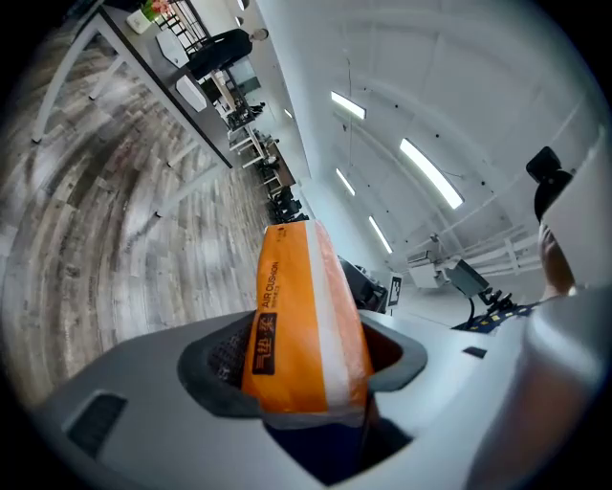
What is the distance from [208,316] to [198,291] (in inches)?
8.90

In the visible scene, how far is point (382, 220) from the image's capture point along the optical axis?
14.384 ft

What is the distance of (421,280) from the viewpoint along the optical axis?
2.83 metres

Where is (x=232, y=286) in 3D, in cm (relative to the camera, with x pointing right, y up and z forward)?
(-82.6, -50.5, 150.1)

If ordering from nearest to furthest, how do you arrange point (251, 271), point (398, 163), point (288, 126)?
point (251, 271) < point (398, 163) < point (288, 126)

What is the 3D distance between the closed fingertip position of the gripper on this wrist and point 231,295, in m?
1.63

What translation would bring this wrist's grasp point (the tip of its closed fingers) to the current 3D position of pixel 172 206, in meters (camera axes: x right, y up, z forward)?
(-1.031, 0.330, 0.753)

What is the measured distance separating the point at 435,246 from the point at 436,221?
0.52 m

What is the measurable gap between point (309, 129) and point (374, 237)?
4.35 meters

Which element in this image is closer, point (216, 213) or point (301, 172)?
point (216, 213)

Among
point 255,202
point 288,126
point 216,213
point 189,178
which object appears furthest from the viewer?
point 288,126

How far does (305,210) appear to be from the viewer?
552.1cm

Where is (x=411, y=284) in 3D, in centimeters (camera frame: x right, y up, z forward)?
(325.2, -131.0, 377.5)

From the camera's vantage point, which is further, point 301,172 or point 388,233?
point 301,172

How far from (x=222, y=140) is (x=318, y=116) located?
4.42 meters

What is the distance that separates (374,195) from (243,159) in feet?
14.65

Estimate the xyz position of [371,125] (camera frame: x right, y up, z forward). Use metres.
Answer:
(1.596, 2.830, 2.776)

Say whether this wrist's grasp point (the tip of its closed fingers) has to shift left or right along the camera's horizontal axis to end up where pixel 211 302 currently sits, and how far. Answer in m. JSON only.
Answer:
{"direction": "left", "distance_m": 0.843}

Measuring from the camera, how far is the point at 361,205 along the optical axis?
16.677 feet

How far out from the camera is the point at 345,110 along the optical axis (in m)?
3.14

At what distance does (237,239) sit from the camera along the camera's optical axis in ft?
6.82

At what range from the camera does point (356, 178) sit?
183.07 inches

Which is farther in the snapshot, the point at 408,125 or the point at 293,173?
the point at 293,173

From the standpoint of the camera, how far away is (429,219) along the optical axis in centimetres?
256.2

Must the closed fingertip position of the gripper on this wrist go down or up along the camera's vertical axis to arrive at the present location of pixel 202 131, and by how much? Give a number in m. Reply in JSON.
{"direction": "up", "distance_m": 0.637}

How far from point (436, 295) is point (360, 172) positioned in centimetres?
408.6

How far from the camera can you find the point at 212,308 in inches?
42.55
